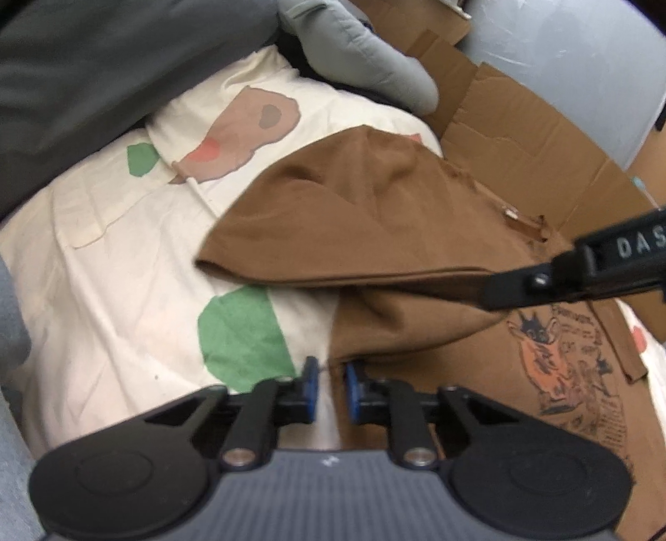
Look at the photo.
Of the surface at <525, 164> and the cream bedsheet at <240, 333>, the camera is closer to the cream bedsheet at <240, 333>.
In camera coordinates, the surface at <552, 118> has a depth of 14.4 inches.
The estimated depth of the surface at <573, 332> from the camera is 10.5 inches.
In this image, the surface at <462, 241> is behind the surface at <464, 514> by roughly 9.4 inches.
